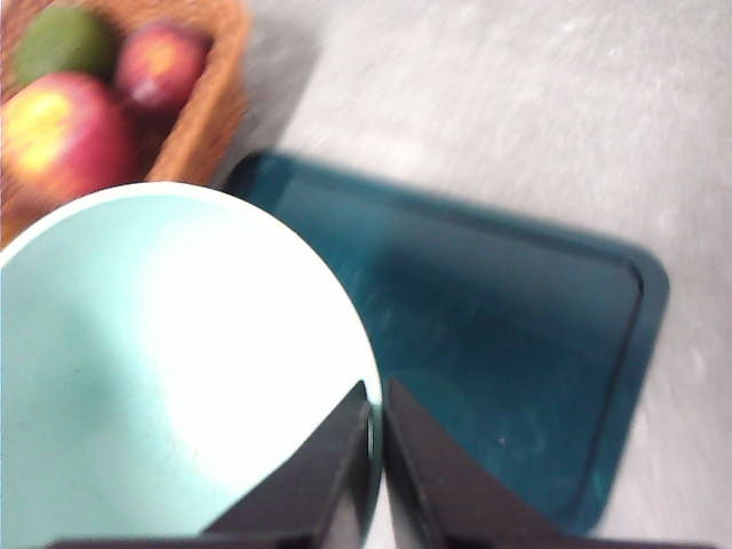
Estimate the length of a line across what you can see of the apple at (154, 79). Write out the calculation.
True size ≈ 5.5 cm
Endpoints: (142, 113), (175, 24)
Size in the image = √((175 - 142)² + (113 - 24)²) = 95 px
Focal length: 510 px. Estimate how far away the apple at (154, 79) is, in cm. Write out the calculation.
Distance = focal length · true size / size in the image = 510 · 5.5 / 95 = 29.5 cm
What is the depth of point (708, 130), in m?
0.290
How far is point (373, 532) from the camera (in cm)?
26.8
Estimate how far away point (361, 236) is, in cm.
31.3
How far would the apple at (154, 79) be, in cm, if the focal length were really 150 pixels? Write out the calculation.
Distance = focal length · true size / size in the image = 150 · 5.5 / 95 = 8.7 cm
